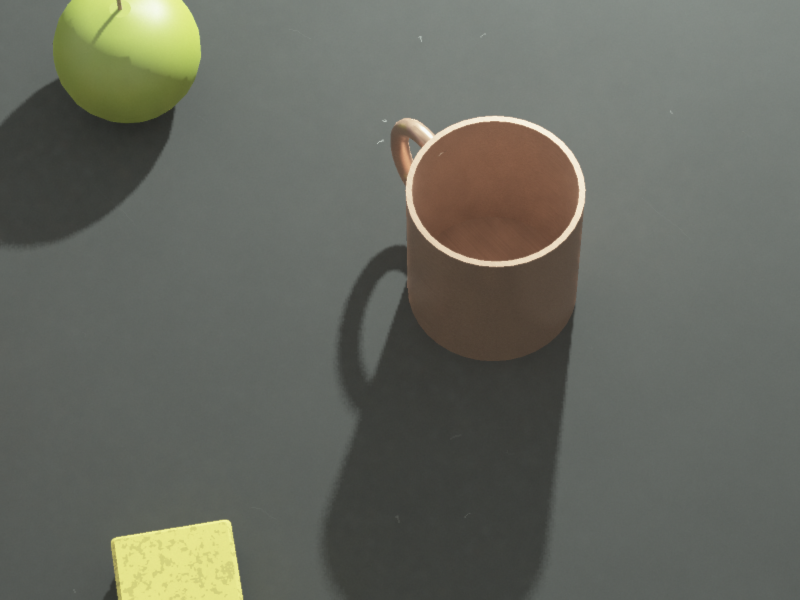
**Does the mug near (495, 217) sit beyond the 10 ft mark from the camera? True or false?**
false

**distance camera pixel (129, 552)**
Estimated at 4.3 ft.

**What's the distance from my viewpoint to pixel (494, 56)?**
About 4.9 ft from the camera.

